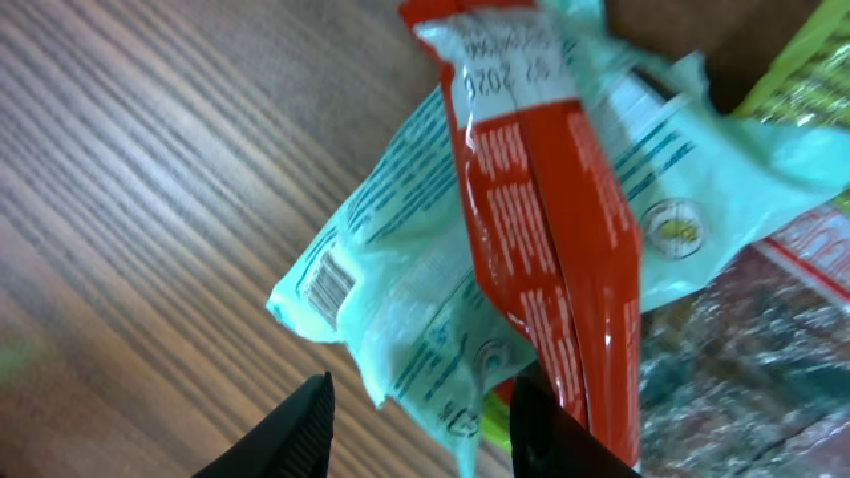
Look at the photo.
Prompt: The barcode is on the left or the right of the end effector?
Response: left

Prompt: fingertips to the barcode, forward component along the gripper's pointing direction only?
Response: ~1.0 inches

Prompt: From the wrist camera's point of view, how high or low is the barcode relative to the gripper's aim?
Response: up 0.5 inches

